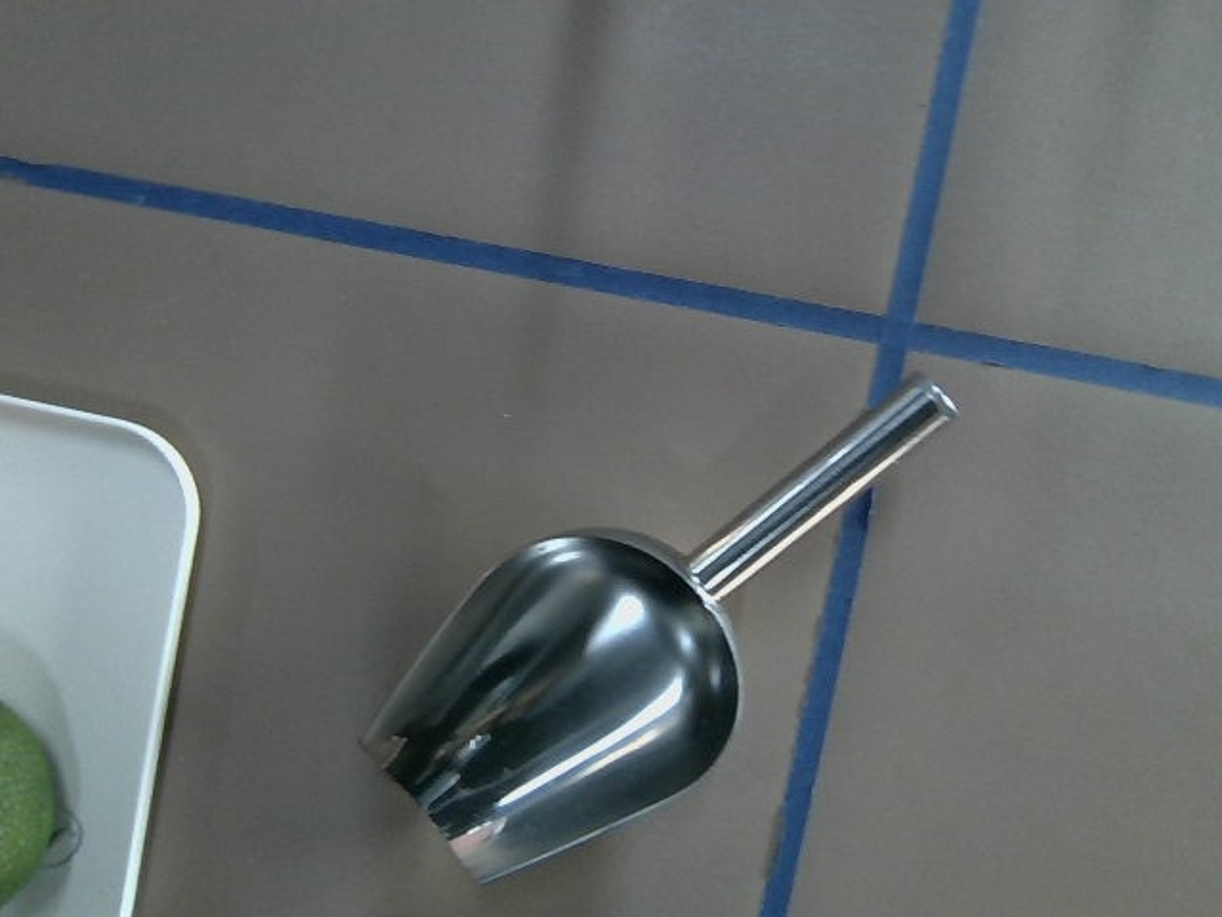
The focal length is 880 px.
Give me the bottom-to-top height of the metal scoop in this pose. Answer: 56 mm.
